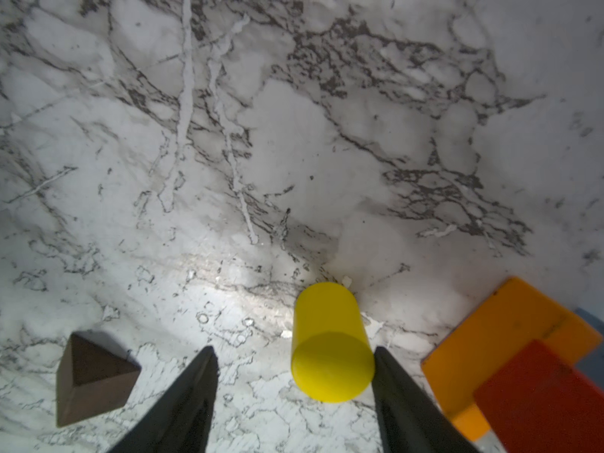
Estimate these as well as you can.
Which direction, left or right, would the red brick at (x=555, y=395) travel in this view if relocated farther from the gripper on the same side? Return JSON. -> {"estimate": "right"}
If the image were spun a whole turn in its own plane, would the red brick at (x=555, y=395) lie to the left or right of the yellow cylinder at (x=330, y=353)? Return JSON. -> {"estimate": "right"}
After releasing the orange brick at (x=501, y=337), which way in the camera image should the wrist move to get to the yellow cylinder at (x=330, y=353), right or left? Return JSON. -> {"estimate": "left"}
